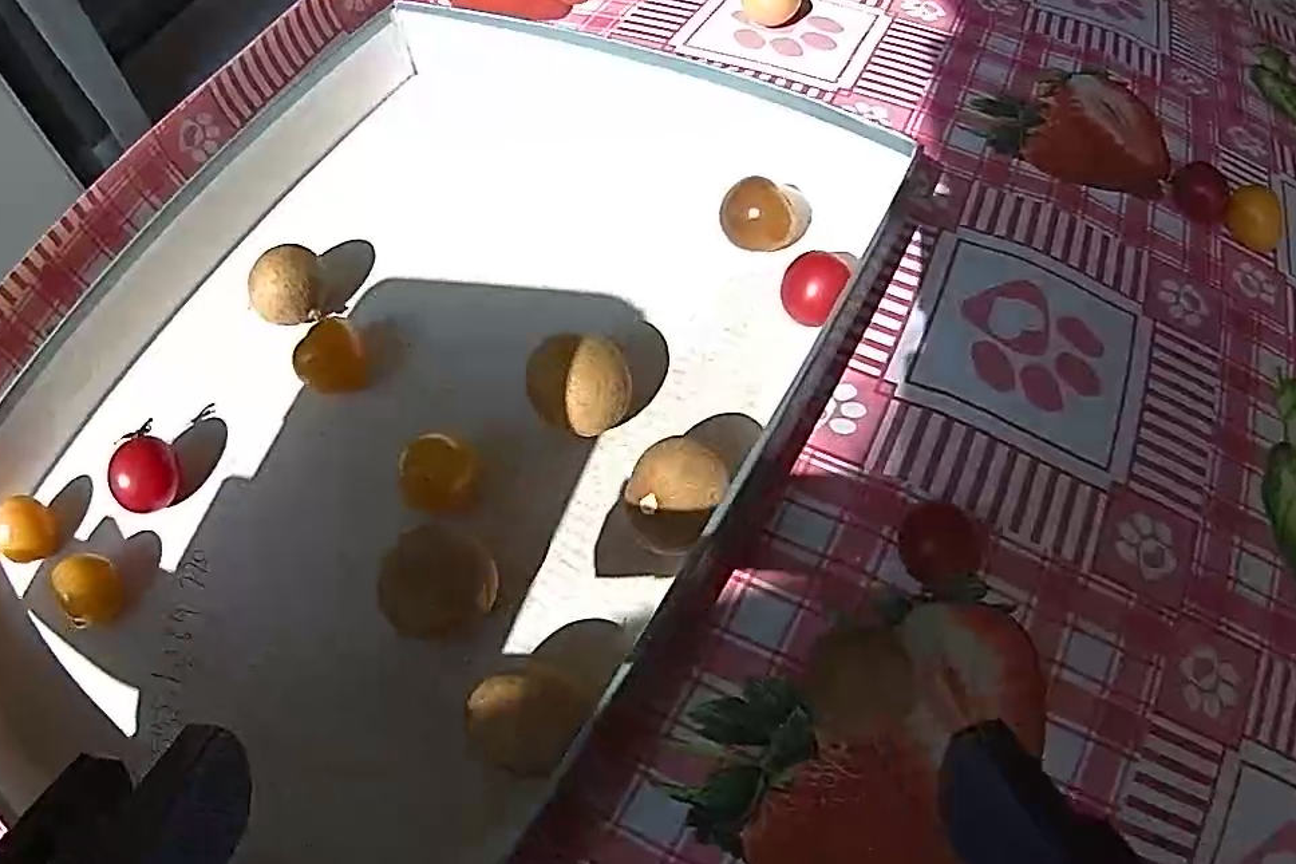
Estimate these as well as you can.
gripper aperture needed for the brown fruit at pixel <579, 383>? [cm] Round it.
3
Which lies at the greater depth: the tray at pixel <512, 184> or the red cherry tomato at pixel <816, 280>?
tray
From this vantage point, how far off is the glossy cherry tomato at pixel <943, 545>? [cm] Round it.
18
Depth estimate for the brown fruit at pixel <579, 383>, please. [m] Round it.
0.20
